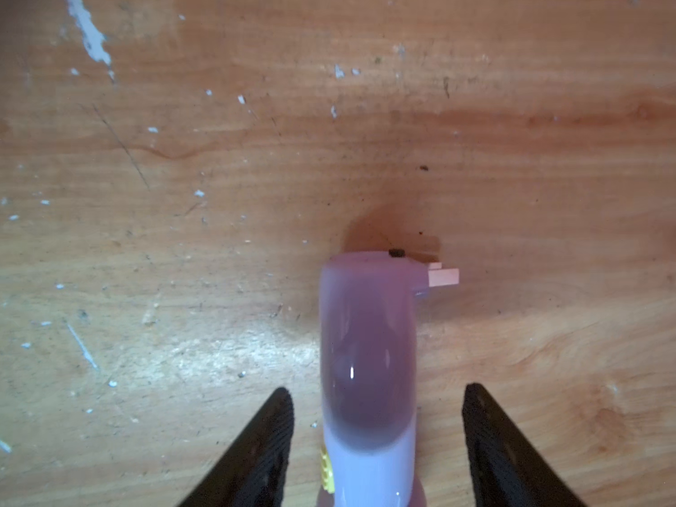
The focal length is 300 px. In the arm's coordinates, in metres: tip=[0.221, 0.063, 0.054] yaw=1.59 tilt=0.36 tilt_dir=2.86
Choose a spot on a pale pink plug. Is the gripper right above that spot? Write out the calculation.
Pale pink plug: pixel (443, 275)
Where the gripper would land: (378, 389)
Error right in the picture: about 0.032 m
Error up in the picture: about 0.027 m
Picture right, in the arm's axes = (cos(yaw), sin(yaw)) = (cos(1.59), sin(1.59)) = (-0.019, 1.000)
Picture up, in the arm's axes = (-sin(yaw), cos(yaw)) = (-1.000, -0.019)
Move = error right * picture right + error up * picture up = 0.032 * (-0.019, 1.000) + 0.027 * (-1.000, -0.019) = (-0.028, 0.031) m
New position = tip + move = (0.221, 0.063) + (-0.028, 0.031) = (0.193, 0.094) m
Length of the move = sqrt((-0.028)^2 + 0.031^2) = 0.042 m
Lined up (within 0.02 m)? 0.042 >= 0.02, so no
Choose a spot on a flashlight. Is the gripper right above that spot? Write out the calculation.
Flashlight: pixel (366, 341)
Where the gripper would land: (378, 389)
Error right in the picture: about -0.004 m
Error up in the picture: about 0.014 m
Picture right, in the arm's axes = (cos(yaw), sin(yaw)) = (cos(1.59), sin(1.59)) = (-0.019, 1.000)
Picture up, in the arm's axes = (-sin(yaw), cos(yaw)) = (-1.000, -0.019)
Move = error right * picture right + error up * picture up = -0.004 * (-0.019, 1.000) + 0.014 * (-1.000, -0.019) = (-0.014, -0.004) m
New position = tip + move = (0.221, 0.063) + (-0.014, -0.004) = (0.207, 0.059) m
Length of the move = sqrt((-0.014)^2 + (-0.004)^2) = 0.015 m
Lined up (within 0.02 m)? 0.015 < 0.02, so yes
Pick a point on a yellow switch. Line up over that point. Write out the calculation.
Yellow switch: pixel (326, 467)
Where the gripper would land: (378, 389)
Error right in the picture: about -0.019 m
Error up in the picture: about -0.034 m
Picture right, in the arm's axes = (cos(yaw), sin(yaw)) = (cos(1.59), sin(1.59)) = (-0.019, 1.000)
Picture up, in the arm's axes = (-sin(yaw), cos(yaw)) = (-1.000, -0.019)
Move = error right * picture right + error up * picture up = -0.019 * (-0.019, 1.000) + (-0.034) * (-1.000, -0.019) = (0.034, -0.018) m
New position = tip + move = (0.221, 0.063) + (0.034, -0.018) = (0.255, 0.045) m
Length of the move = sqrt(0.034^2 + (-0.018)^2) = 0.038 m
Lined up to begin with (within 0.02 m)? 0.038 >= 0.02, so no
